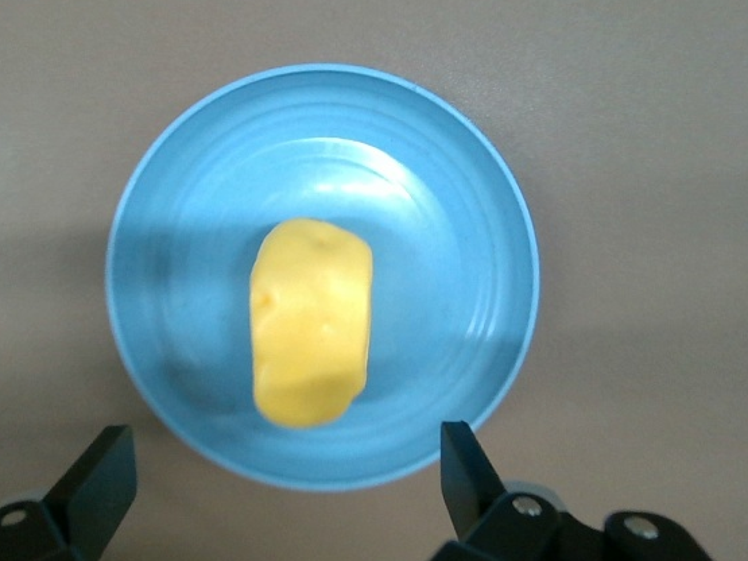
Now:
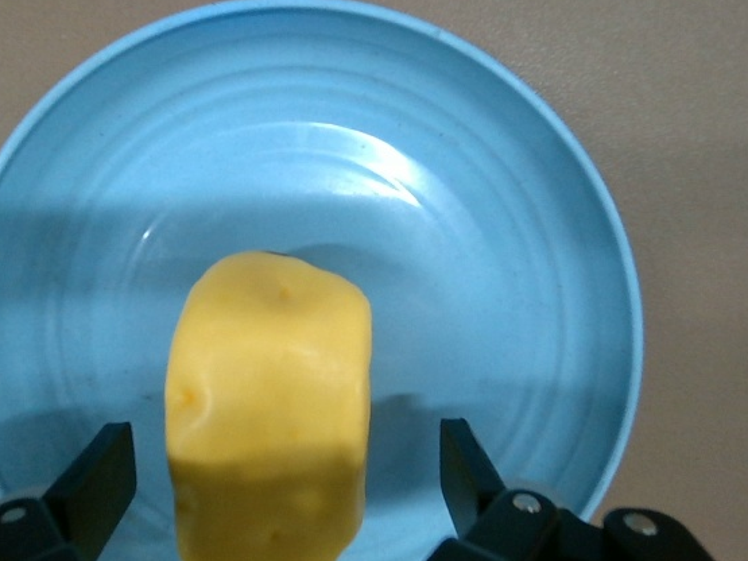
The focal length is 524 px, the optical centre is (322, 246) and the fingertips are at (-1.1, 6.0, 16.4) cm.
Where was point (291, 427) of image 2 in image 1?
[325, 316]
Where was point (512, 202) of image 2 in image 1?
[463, 191]
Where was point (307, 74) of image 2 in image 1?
[333, 108]
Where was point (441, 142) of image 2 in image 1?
[418, 152]
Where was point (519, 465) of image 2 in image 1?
[457, 377]
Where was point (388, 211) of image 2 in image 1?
[385, 196]
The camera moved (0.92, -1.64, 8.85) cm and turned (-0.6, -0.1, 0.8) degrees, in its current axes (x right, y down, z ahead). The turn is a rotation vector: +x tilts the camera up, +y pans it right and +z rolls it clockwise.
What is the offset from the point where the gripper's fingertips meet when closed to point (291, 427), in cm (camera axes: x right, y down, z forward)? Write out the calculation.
In image 1: (325, 316)
Lens distortion: small
With the camera's turn undone = (325, 316) rotated by (0.6, 0.1, -0.8) degrees = (327, 310)
Shift in y = 310 - 427 = -117 px
Pixels from centre = 310 - 246 = 64 px
Depth = (focal length × move down - pixels from centre × move ahead) / shift = (524 × (-1.64) - 64 × 8.85) / (-117) = (-859.36 - 566.4) / (-117) = -1425.76 / (-117) = 12.2 cm
Right of the camera = (x - centre x) × depth / focal length = (291 - 322) × 12.2 / 524 = -0.7 cm
Down from the camera = (y - centre y) × depth / focal length = (427 - 246) × 12.2 / 524 = 4.2 cm
Offset = (right, down, depth) - fingertips = (-0.7, 4.2, 12.2) - (-1.1, 6.0, 16.4) = (0.4, -1.8, -4.2) cm
Would the fingertips close on that exact spot? no
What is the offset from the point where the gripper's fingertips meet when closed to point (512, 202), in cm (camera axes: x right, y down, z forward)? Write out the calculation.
In image 1: (463, 191)
Lens distortion: small
With the camera's turn undone = (463, 191) rotated by (0.6, 0.1, -0.8) degrees = (463, 183)
Shift in x = 463 - 512 = -49 px
Pixels from centre = 463 - 322 = 141 px
Depth = (focal length × move right - pixels from centre × move ahead) / shift = (524 × 0.92 - 141 × 8.85) / (-49) = (482.08 - 1247.85) / (-49) = -765.77 / (-49) = 15.6 cm
Right of the camera = (x - centre x) × depth / focal length = (512 - 322) × 15.6 / 524 = 5.7 cm
Down from the camera = (y - centre y) × depth / focal length = (202 - 246) × 15.6 / 524 = -1.3 cm
Offset = (right, down, depth) - fingertips = (5.7, -1.3, 15.6) - (-1.1, 6.0, 16.4) = (6.8, -7.3, -0.8) cm
Would the fingertips close on that exact spot? no
